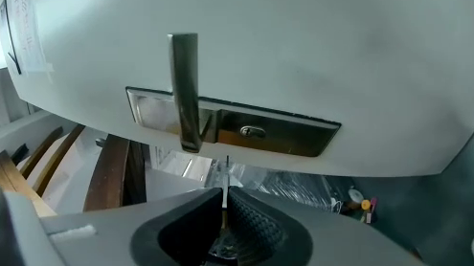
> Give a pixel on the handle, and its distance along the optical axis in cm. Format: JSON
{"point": [184, 91], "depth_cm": 12.0}
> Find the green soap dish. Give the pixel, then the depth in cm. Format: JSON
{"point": null, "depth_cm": null}
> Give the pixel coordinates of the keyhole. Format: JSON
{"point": [253, 132]}
